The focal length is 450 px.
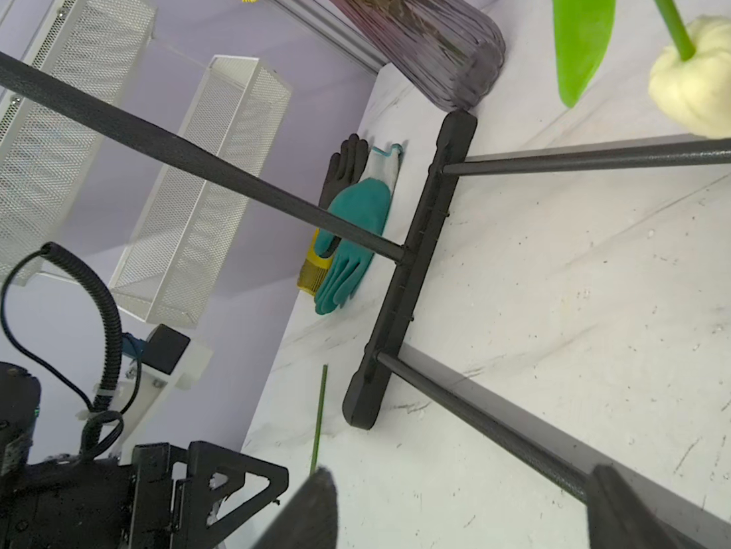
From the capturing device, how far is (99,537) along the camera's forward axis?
33.1 cm

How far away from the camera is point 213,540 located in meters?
0.335

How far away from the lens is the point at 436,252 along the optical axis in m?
0.444

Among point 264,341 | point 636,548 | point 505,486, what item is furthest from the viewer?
point 264,341

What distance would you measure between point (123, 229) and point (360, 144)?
1.103 feet

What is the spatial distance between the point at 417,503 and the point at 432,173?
0.279m

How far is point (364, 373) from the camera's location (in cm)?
44.2

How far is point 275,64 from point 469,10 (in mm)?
409

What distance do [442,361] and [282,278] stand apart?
437 millimetres

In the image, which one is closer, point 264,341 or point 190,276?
point 190,276

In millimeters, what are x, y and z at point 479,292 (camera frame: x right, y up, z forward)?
(99, -14, 371)

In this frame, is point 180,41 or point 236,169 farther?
point 180,41

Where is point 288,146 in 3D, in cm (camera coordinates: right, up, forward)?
(-11.9, 19.8, 76.3)

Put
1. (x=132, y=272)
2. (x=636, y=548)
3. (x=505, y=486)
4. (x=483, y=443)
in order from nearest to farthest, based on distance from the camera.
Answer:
1. (x=636, y=548)
2. (x=505, y=486)
3. (x=483, y=443)
4. (x=132, y=272)

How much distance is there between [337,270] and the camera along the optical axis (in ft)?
1.959

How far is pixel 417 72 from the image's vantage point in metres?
0.447

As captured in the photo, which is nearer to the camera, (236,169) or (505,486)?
(505,486)

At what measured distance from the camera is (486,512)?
30.0 cm

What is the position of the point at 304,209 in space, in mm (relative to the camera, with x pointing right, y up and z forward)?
(-48, 53, 395)

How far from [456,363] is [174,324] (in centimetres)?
37.9

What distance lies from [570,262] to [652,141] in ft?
0.307

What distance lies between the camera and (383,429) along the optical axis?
43.2 cm

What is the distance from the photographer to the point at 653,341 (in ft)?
0.746
